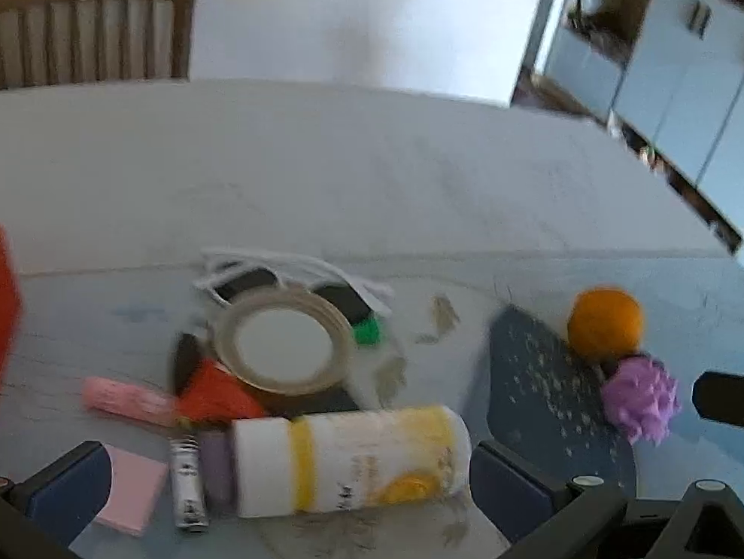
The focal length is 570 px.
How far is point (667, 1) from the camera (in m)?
1.765
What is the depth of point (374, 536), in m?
0.255
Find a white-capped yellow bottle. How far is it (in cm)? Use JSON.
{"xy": [353, 460], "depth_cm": 23.6}
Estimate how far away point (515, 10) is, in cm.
118.4
